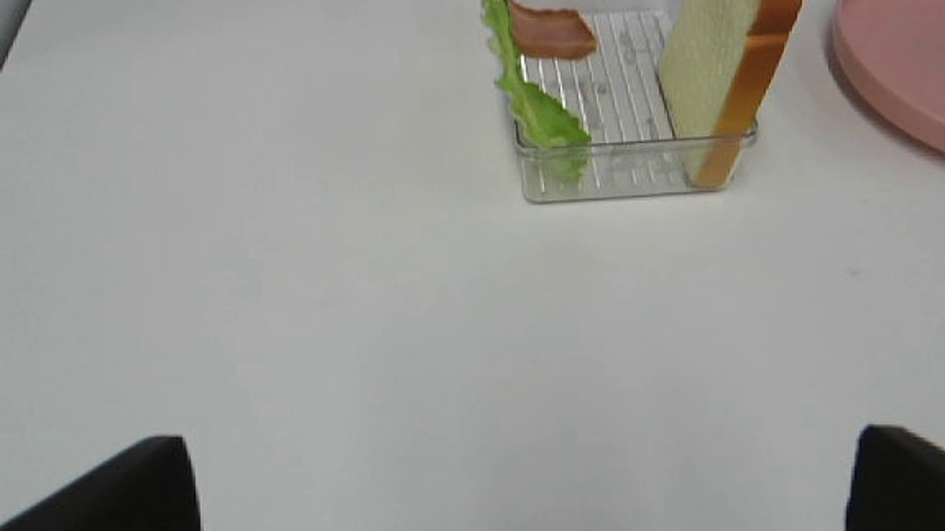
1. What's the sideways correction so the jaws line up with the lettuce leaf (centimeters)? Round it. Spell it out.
Right two centimetres
